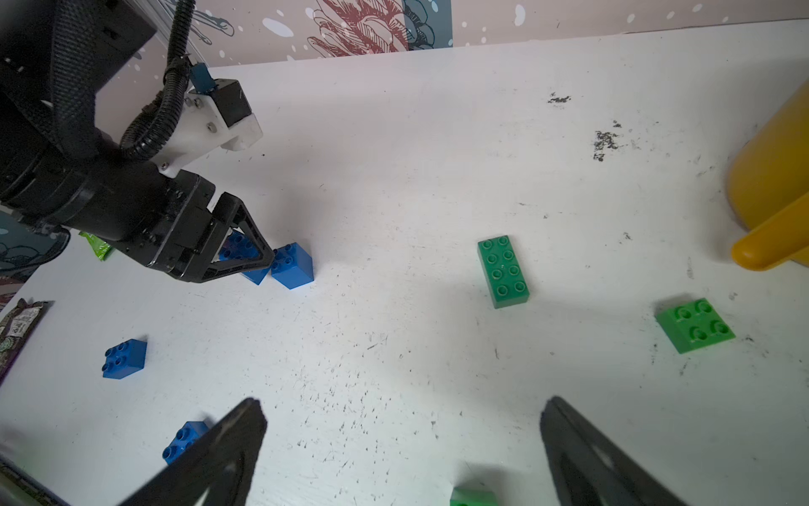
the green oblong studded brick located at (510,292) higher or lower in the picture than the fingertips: higher
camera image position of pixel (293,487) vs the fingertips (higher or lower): lower
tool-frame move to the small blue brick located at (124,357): left by 321 millimetres, then down by 161 millimetres, then forward by 175 millimetres
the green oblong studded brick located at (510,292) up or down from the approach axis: down
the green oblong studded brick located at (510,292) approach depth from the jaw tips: 161 millimetres
